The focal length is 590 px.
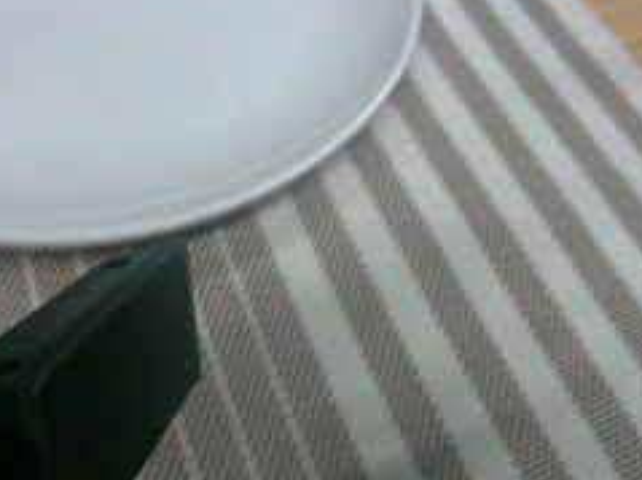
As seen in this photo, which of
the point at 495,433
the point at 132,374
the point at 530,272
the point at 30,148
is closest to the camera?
the point at 132,374

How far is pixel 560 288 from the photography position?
6.34 inches

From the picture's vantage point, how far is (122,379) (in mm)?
76

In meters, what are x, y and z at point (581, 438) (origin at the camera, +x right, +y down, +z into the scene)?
(0.067, 0.051, 0.141)

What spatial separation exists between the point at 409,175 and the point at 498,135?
0.035 m

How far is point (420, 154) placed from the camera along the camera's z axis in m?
0.187

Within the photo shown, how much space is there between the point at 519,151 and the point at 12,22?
18.0 centimetres

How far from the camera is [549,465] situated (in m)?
0.138

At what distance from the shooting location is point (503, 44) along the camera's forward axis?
0.210m

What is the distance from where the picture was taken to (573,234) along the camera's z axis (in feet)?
0.556

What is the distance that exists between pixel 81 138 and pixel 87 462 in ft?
0.474

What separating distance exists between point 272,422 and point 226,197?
0.060 metres

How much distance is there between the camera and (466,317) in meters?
0.159

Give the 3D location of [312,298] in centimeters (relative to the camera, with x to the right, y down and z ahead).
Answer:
(-0.2, 1.6, 16.5)

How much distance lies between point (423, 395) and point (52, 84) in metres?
0.156

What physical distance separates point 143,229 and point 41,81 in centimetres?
8.2

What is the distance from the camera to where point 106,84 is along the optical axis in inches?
8.07

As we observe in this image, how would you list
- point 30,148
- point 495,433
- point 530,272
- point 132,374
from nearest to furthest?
point 132,374
point 495,433
point 530,272
point 30,148

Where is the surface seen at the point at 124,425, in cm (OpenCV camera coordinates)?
(-2.4, 2.3, 7.6)

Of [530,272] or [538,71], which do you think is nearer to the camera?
[530,272]

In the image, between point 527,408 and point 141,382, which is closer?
point 141,382

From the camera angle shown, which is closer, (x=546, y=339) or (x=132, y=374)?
(x=132, y=374)

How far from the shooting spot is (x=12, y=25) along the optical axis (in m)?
0.219
